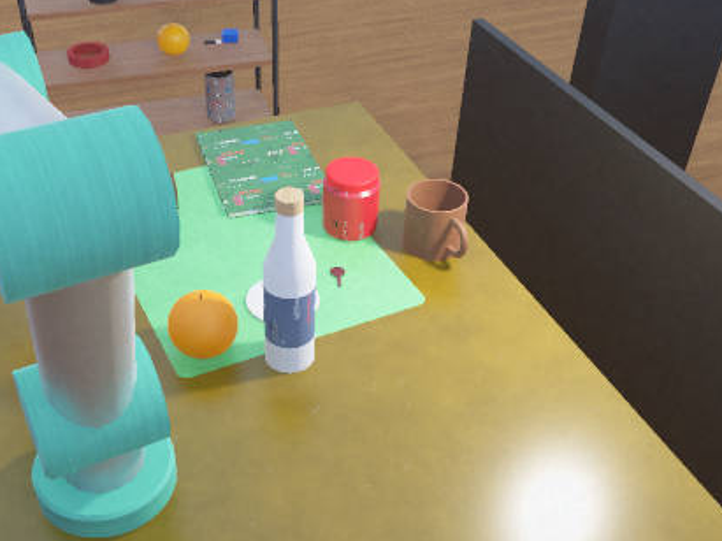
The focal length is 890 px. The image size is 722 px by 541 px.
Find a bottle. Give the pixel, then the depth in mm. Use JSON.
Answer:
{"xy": [288, 288], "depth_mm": 964}

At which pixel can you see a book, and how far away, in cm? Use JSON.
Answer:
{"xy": [260, 165], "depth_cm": 138.5}

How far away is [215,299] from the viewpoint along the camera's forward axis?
1.027m

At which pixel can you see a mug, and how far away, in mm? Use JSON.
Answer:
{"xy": [436, 227], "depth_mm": 1195}

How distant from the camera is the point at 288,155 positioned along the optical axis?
1.414 m

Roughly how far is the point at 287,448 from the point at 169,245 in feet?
1.371

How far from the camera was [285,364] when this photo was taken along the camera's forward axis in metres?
1.036

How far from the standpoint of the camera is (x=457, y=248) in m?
1.238

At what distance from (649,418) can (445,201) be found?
468mm

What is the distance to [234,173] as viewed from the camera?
1.366m

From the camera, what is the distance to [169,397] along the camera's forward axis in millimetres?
1002

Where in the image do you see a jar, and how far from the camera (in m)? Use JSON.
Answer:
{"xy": [350, 199], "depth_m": 1.206}

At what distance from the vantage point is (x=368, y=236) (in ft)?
4.122

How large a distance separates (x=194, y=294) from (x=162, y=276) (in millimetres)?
159

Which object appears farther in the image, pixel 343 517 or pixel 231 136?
pixel 231 136

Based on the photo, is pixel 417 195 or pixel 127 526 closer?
pixel 127 526

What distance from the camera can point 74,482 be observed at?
84.7cm

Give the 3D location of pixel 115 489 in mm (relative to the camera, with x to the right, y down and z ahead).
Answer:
(-242, 215, 853)

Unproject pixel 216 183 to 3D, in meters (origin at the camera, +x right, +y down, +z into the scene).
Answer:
(-0.219, -0.132, 1.340)

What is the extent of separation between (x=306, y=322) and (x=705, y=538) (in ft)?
1.533
